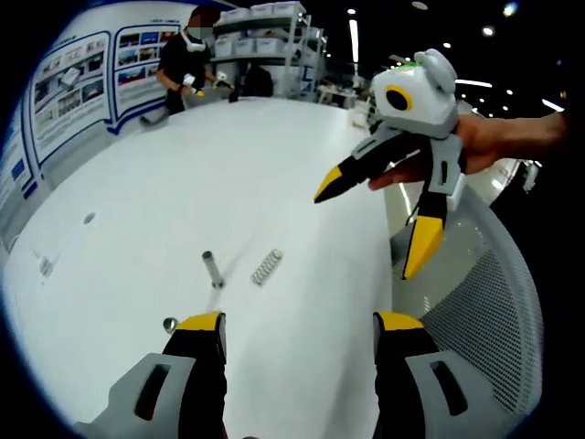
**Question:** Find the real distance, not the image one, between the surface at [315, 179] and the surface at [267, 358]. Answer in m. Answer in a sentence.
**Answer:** The real-world distance between the surface at [315, 179] and the surface at [267, 358] is approximately 0.352 m.

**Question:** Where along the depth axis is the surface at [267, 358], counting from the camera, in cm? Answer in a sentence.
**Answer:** Along the camera's viewing axis, the surface at [267, 358] is 16.1 cm out.

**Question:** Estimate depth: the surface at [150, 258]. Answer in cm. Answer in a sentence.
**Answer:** The range from the camera to the surface at [150, 258] is 22.0 cm.

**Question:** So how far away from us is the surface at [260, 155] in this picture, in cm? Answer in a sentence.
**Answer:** Relative to the camera, the surface at [260, 155] sits at a depth of 47.9 cm.

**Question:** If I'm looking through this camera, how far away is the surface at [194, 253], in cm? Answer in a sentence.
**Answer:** From where the picture was taken, the surface at [194, 253] is about 24.0 cm away.

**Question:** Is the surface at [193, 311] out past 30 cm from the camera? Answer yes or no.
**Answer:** no

